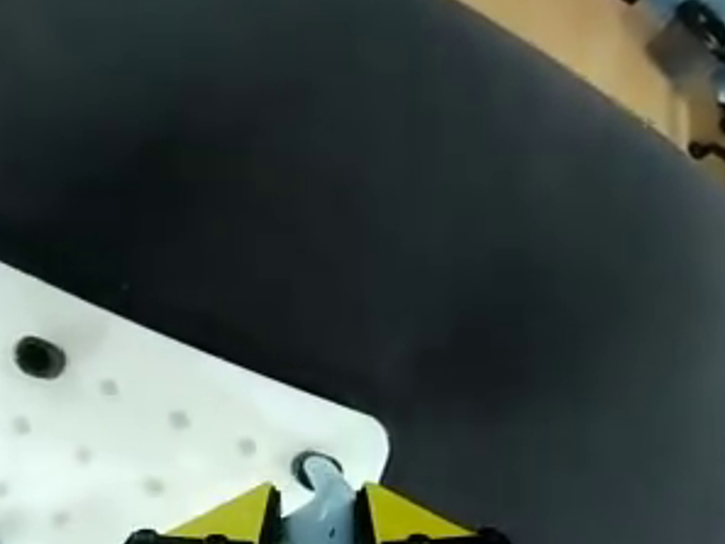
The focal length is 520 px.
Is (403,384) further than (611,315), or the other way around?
(611,315)

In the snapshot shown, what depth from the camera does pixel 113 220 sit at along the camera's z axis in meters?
0.142

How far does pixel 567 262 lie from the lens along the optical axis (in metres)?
0.186

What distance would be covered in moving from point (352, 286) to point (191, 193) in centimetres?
5.7

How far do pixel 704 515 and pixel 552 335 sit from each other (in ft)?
0.415

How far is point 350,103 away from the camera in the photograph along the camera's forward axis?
17.6cm

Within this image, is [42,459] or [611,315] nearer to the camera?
[42,459]

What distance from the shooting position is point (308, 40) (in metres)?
0.179

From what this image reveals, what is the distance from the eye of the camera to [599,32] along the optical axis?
1393 millimetres

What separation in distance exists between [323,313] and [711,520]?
20.6 cm

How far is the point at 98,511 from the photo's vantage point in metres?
0.117

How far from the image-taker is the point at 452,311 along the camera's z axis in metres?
0.166

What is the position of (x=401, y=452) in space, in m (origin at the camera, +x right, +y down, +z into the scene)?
(0.012, 0.054, 0.149)

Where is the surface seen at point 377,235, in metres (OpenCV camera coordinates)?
(0.005, -0.012, 0.165)

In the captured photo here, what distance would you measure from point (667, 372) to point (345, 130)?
0.163 meters

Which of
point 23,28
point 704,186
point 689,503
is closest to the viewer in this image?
point 23,28

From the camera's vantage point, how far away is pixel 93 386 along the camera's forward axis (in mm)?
126
